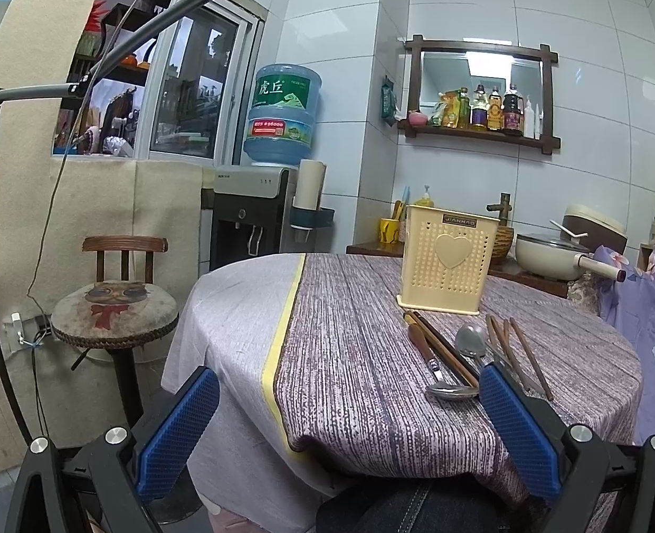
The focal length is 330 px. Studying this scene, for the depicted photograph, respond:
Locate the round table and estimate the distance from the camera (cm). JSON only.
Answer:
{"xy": [359, 374], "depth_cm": 27.0}

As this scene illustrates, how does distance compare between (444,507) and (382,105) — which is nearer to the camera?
(444,507)

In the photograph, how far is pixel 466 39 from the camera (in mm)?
1225

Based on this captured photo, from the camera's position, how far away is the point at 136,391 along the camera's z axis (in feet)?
2.214

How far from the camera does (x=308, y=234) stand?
1.113 meters

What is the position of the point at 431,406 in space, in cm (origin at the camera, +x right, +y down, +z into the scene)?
(8.0, 10.9, 22.5)

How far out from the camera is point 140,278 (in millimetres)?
856

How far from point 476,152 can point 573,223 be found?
0.558 metres

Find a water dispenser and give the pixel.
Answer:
(264, 216)

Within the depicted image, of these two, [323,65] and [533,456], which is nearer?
[533,456]

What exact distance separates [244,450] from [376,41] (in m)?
1.382

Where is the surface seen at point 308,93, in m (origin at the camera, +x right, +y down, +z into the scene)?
(-0.078, -0.634, 1.072)

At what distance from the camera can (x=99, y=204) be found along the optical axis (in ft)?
2.548

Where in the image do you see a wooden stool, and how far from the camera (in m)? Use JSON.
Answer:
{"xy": [116, 311], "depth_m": 0.571}

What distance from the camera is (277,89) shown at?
1.025 meters

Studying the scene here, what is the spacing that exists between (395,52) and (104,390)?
1787 mm

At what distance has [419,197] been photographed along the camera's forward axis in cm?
146.3

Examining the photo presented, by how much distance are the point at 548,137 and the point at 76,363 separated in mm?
1885

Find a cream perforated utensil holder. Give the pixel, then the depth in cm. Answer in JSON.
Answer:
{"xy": [447, 266], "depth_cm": 45.7}

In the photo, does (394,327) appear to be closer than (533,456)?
No

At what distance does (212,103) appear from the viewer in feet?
3.760
